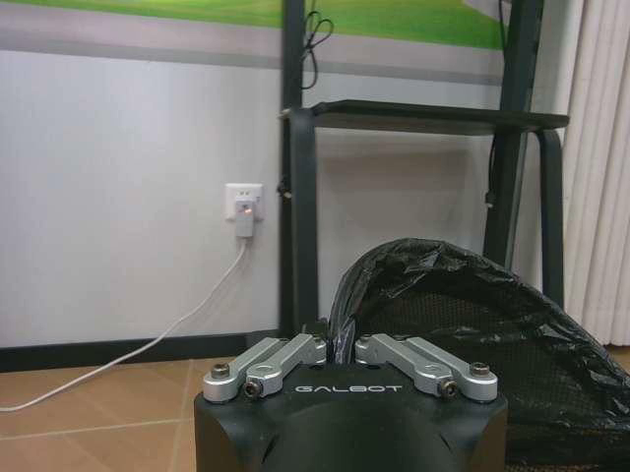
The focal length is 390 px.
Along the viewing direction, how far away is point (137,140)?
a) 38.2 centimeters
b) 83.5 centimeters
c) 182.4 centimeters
b
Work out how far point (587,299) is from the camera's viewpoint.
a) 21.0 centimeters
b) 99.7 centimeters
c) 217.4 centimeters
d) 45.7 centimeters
b
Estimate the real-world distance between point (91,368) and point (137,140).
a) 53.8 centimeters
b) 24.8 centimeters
a
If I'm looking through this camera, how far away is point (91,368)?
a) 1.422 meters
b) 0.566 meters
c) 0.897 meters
c
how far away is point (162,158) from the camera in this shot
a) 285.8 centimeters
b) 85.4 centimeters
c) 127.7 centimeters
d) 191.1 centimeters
b
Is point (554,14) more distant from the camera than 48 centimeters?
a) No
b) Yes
b
